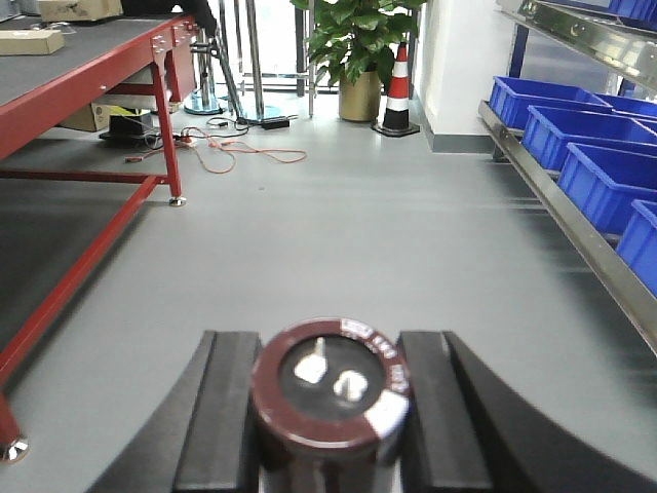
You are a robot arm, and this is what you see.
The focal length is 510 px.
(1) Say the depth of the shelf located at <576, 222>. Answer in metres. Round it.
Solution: 1.70m
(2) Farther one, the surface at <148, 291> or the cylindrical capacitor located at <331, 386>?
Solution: The surface at <148, 291>
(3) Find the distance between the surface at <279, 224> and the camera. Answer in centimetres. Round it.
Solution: 234cm
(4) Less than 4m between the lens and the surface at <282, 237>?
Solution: Yes
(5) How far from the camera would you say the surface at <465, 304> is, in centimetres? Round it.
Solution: 184cm
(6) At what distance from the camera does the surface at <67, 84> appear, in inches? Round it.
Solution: 48in
